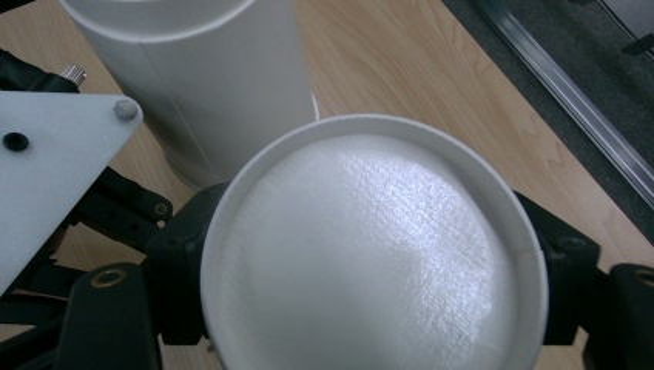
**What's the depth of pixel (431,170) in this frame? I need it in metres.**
0.081 metres

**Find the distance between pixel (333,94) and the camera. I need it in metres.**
0.356 metres

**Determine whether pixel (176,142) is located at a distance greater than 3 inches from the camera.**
yes

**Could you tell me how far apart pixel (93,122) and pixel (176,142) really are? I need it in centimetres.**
4.9 centimetres

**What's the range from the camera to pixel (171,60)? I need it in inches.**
3.8 inches

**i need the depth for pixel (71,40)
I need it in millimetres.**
371 millimetres

